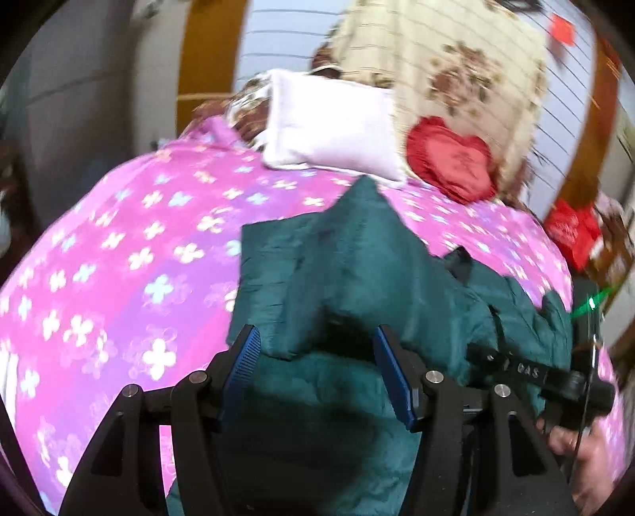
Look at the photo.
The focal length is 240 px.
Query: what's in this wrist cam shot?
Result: A black two-jaw gripper is over a dark green puffy garment on a bed with a pink flowered cover, with a white pillow and a red cushion behind it.
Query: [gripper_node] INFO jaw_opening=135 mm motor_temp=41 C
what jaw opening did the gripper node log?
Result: 135 mm
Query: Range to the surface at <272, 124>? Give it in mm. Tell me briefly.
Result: Around 572 millimeters.
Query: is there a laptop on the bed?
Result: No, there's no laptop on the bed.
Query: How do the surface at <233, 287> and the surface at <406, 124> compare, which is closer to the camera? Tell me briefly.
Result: The nearer one is the surface at <233, 287>.
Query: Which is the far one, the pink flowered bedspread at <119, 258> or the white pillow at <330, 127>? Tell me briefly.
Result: The white pillow is farther.
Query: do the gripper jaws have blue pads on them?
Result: Yes, both jaws have blue pads.
